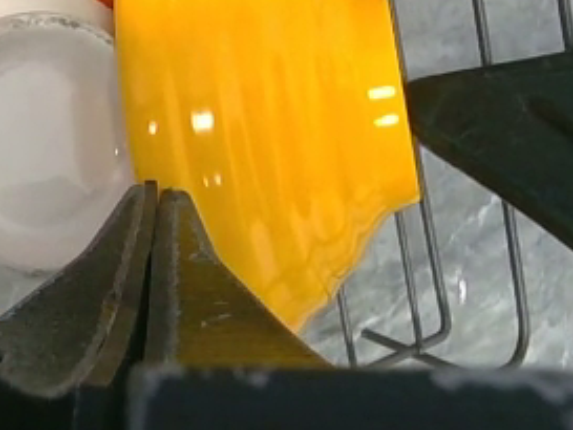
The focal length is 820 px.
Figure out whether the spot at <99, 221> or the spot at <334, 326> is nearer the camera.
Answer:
the spot at <99, 221>
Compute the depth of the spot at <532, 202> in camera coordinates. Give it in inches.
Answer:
8.1 inches
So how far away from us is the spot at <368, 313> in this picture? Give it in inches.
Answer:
12.3 inches
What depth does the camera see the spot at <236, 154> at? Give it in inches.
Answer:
6.3 inches
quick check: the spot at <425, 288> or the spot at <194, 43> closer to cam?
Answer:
the spot at <194, 43>
